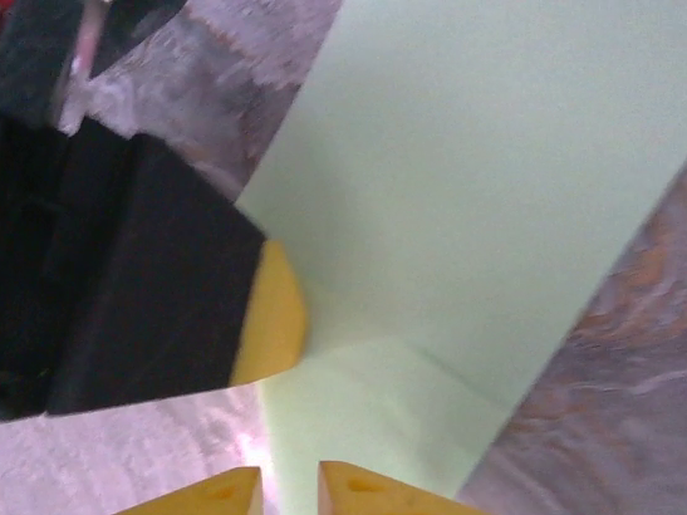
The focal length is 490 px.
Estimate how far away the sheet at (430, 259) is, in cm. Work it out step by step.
Physical span ≈ 9.9 cm
Edges: (268, 148), (557, 346)
Apparent span = √((557 − 268)² + (346 − 148)²) = 350 px
Distance from the camera = focal length × physical span ÷ apparent span = 490 × 9.9 ÷ 350 = 13.9 cm
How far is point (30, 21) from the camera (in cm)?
7.2
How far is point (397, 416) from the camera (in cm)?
13.2
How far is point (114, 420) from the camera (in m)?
0.177
